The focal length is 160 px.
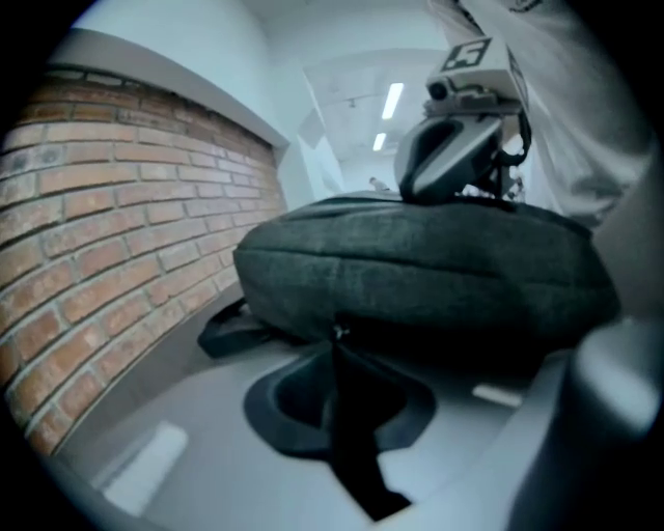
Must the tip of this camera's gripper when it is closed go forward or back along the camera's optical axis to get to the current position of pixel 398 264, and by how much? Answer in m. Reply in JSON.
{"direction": "back", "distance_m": 0.035}

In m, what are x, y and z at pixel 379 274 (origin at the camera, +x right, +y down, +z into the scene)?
(0.024, 0.004, 0.079)

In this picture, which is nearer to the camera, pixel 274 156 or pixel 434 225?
pixel 434 225

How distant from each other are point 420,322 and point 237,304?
28.9 cm

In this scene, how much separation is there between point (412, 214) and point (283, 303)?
0.374 feet

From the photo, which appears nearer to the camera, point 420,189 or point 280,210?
point 420,189

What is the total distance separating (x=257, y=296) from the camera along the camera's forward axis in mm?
152

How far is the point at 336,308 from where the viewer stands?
0.105 meters

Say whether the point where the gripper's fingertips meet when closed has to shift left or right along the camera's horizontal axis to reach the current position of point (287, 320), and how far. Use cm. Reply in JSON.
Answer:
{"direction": "left", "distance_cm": 4.9}

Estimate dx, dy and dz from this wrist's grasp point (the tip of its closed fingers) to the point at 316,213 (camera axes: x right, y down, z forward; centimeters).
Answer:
(-2.2, -10.1, 2.6)

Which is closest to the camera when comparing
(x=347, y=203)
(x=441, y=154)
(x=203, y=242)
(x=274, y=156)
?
(x=441, y=154)

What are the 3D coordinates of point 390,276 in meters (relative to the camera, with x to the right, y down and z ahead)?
(0.029, 0.005, 0.075)

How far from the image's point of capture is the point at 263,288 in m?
0.139

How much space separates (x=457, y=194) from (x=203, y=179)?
0.622 m

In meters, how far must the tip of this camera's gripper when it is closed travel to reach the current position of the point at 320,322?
0.022

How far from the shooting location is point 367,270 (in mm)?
83

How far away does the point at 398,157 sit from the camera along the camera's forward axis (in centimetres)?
11.7

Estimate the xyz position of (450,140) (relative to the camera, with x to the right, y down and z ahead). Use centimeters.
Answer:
(8.6, -9.3, 7.9)

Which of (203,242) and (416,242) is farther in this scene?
(203,242)

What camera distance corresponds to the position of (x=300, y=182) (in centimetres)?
90.2

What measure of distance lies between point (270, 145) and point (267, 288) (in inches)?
43.54

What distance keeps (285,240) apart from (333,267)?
57 mm

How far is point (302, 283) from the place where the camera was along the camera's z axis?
0.107 metres

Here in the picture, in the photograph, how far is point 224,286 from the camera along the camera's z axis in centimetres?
42.3

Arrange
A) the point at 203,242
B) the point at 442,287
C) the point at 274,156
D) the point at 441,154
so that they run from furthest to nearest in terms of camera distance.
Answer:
the point at 274,156 > the point at 203,242 > the point at 441,154 > the point at 442,287

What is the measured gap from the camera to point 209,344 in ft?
0.505

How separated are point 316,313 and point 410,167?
0.131 metres
